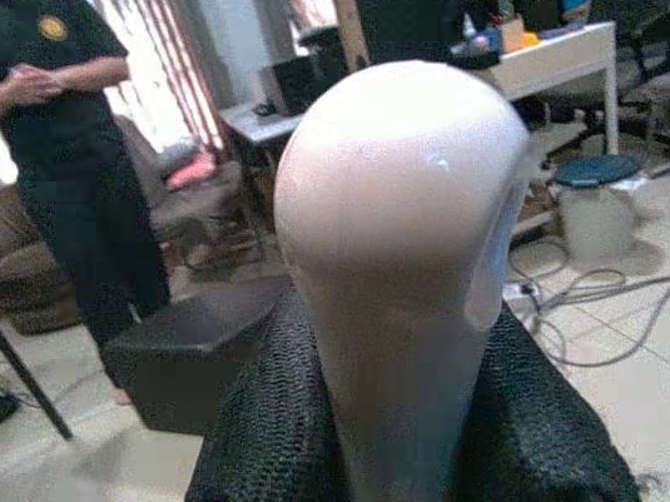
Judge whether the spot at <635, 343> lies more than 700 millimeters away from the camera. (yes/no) Yes.
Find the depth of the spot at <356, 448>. The camera is 62 millimeters from the spot at <356, 448>.
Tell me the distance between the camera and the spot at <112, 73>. It's about 1407 millimeters away.
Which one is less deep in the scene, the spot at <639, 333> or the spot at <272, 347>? Looks like the spot at <272, 347>.
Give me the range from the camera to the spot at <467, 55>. 1335 millimeters from the camera.
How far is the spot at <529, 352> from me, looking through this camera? It's 70 millimeters away.
